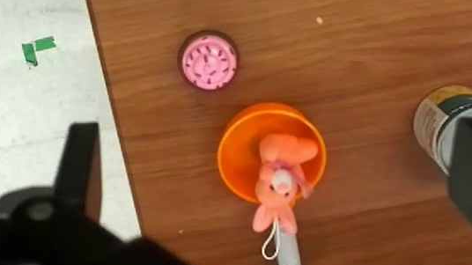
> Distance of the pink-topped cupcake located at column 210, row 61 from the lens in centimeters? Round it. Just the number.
51
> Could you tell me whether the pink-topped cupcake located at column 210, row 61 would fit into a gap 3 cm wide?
No.
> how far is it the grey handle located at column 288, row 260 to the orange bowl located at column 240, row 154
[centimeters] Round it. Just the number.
10
